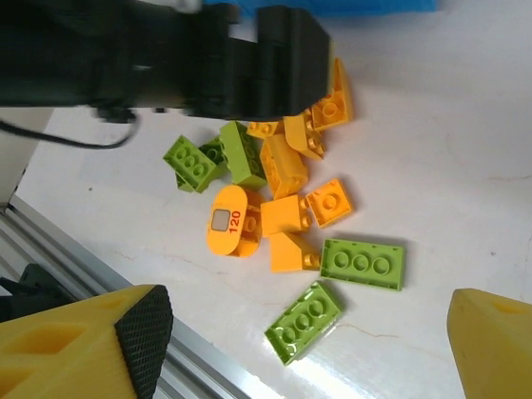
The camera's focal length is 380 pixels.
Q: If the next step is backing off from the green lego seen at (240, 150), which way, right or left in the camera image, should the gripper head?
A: Right.
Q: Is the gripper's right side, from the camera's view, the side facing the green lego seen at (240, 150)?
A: No.
